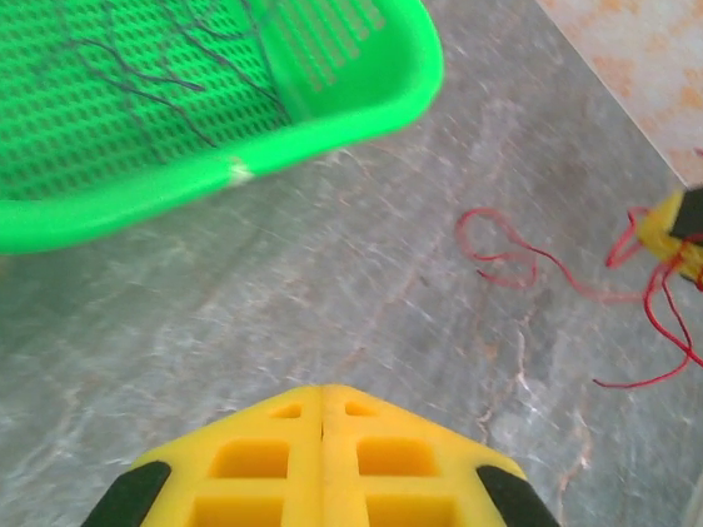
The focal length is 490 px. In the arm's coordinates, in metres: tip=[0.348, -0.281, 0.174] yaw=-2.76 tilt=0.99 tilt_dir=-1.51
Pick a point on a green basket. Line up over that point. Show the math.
Green basket: pixel (39, 163)
Spot straight below the gripper: (175, 447)
Offset right in the image ≈ -0.084 m
Offset up in the image ≈ 0.129 m
Image right, in the arm's axes = (cos(yaw), sin(yaw)) = (cos(-2.76), sin(-2.76)) = (-0.928, -0.372)
Image up, in the arm's axes = (-sin(yaw), cos(yaw)) = (0.372, -0.928)
Move = offset right × image right + offset up × image up = -0.084 × (-0.928, -0.372) + 0.129 × (0.372, -0.928) = (0.126, -0.088) m
Target = tip + move = (0.348, -0.281) + (0.126, -0.088) = (0.474, -0.369) m
Distance to move = √(0.126² + (-0.088)²) = 0.154 m
Lined up to begin with (within 0.02 m)? 0.154 ≥ 0.02, so no
